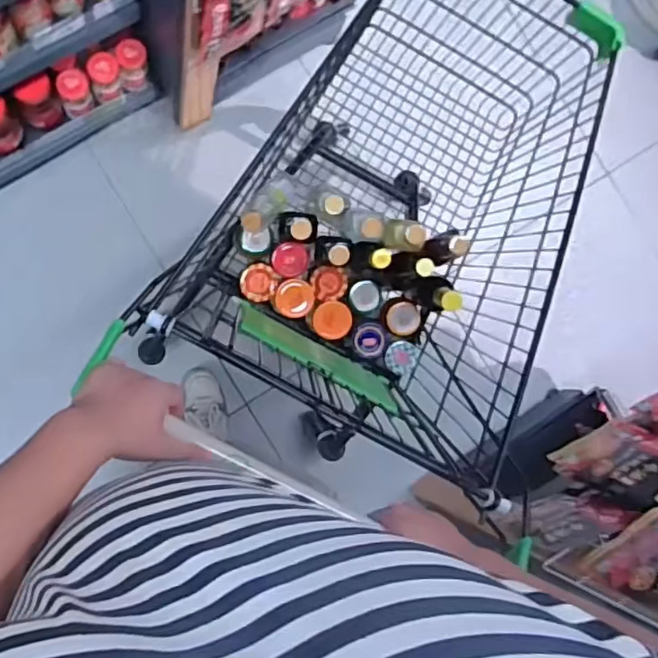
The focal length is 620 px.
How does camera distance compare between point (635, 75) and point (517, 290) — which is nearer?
point (517, 290)

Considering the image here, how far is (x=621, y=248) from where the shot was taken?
68.26 inches

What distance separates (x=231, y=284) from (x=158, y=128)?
0.57 m

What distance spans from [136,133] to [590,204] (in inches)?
46.54

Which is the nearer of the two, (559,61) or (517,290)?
(517,290)

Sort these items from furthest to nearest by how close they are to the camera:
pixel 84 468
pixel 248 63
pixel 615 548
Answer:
pixel 248 63 → pixel 615 548 → pixel 84 468

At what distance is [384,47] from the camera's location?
1.14m

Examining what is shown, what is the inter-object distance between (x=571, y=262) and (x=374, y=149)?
2.681ft

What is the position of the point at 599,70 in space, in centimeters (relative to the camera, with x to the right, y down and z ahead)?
(38.7, -38.3, 98.1)

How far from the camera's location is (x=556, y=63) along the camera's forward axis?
1.04 m

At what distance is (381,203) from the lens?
117.8 cm

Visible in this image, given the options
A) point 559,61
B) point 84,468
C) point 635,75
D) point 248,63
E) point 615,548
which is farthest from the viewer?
point 635,75

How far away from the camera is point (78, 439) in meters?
0.51

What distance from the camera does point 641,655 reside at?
0.31 meters

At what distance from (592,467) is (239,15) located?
3.208 ft

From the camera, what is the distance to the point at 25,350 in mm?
1453

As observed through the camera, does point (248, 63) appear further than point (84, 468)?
Yes

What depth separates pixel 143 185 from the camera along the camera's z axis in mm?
1447

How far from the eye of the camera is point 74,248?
4.704 feet

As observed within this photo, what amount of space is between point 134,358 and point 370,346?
1.840 feet

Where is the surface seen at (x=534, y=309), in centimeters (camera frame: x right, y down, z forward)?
(26.7, -2.6, 88.4)

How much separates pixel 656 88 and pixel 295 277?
4.155 feet

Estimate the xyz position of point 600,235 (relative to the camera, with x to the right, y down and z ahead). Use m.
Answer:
(0.689, -0.246, 1.739)
